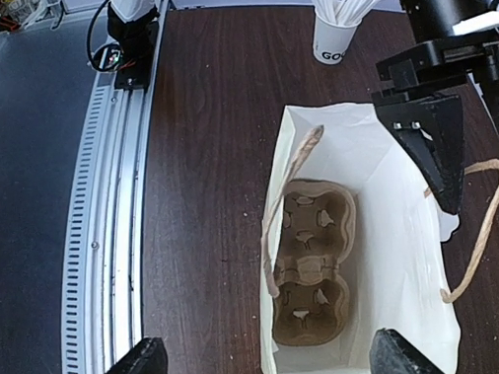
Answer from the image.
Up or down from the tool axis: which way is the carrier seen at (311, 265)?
down

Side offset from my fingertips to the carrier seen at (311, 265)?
right: 0.055 m

